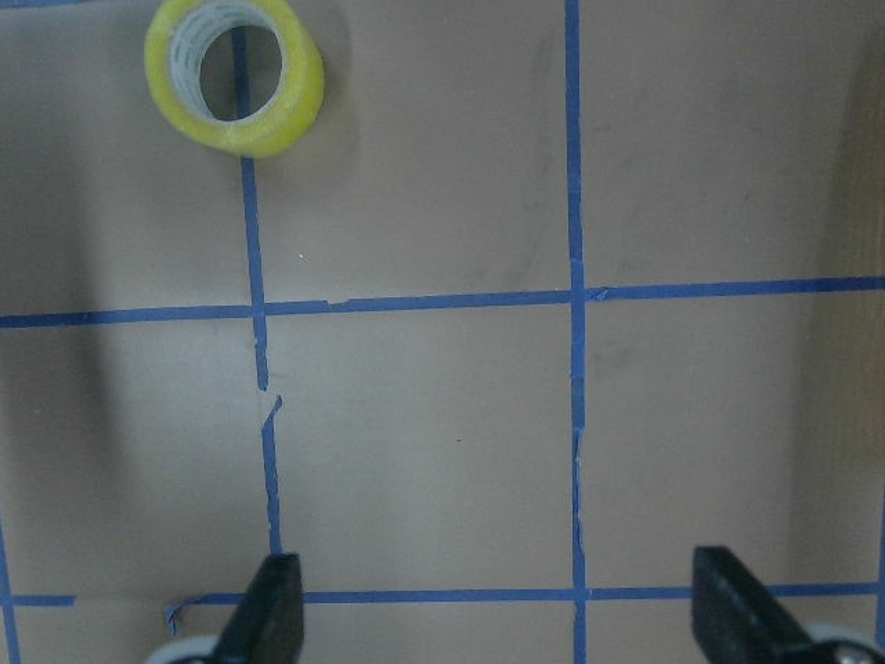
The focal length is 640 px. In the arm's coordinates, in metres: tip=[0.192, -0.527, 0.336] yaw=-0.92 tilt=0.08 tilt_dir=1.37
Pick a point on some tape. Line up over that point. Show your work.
Tape: pixel (185, 26)
Where the gripper would land: (487, 389)
Gap right in the picture ≈ -0.197 m
Gap up in the picture ≈ 0.256 m
Picture right, in the arm's axes = (cos(yaw), sin(yaw)) = (cos(-0.92), sin(-0.92)) = (0.606, -0.796)
Picture up, in the arm's axes = (-sin(yaw), cos(yaw)) = (0.796, 0.606)
Move = gap right × picture right + gap up × picture up = -0.197 × (0.606, -0.796) + 0.256 × (0.796, 0.606) = (0.084, 0.312) m
Goal = tip + move = (0.192, -0.527) + (0.084, 0.312) = (0.276, -0.215) m
Distance to move = √(0.084² + 0.312²) = 0.323 m
Lined up before the move (within 0.02 m)? 0.323 ≥ 0.02, so no
